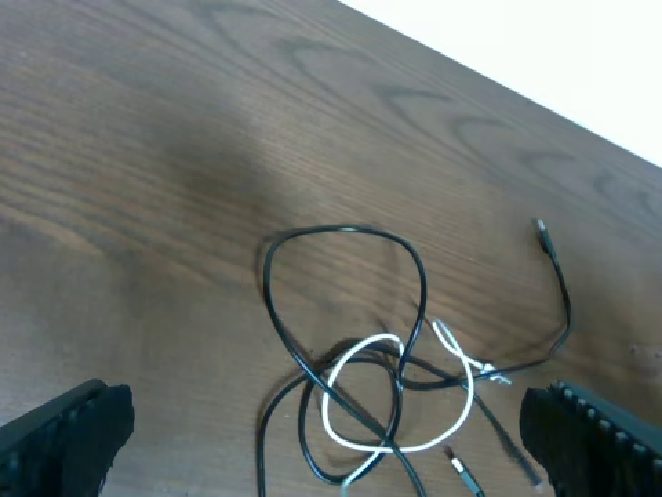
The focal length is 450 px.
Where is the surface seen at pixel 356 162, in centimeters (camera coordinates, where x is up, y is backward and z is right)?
(8.2, -42.6, 2.4)

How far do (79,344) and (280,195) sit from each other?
7.28 inches

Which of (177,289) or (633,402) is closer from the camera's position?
(177,289)

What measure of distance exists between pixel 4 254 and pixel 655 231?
73.7 centimetres

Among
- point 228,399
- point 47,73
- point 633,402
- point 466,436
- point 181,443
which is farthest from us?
point 633,402

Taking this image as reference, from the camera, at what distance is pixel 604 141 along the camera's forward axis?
2.084 ft

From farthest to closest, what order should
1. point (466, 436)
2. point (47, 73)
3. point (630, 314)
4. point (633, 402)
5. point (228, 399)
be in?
point (630, 314) → point (633, 402) → point (466, 436) → point (47, 73) → point (228, 399)

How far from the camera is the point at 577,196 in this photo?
1.841 ft

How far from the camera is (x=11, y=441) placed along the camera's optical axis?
0.218ft

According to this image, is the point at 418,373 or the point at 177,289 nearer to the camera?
the point at 177,289

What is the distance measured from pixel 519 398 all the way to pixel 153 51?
445 mm

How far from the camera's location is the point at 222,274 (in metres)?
0.335

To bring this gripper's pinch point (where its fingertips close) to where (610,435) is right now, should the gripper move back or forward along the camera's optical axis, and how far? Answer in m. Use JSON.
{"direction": "back", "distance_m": 0.024}

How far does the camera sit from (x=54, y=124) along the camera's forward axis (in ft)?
1.044

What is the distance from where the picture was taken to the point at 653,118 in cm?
59.9

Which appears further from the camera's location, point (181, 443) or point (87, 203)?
point (87, 203)

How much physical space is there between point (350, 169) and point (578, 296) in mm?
299

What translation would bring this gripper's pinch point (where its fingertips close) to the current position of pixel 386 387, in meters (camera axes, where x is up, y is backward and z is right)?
(-0.078, -0.266, 0.046)

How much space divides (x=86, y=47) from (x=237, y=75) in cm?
12.0

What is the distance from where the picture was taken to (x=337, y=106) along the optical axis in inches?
17.27

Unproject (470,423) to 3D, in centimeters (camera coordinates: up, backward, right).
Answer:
(-15.0, -38.4, 12.0)

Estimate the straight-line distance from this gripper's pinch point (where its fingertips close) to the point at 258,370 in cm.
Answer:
23.9

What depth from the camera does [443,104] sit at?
1.672 ft

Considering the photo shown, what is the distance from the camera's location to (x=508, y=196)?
504 mm

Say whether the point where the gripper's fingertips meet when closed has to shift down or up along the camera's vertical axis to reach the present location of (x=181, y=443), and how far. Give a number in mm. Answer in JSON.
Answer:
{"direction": "down", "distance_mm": 91}

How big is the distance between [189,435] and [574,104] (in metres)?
0.600

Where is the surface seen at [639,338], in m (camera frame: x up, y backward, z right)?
(-0.106, -0.521, 0.362)
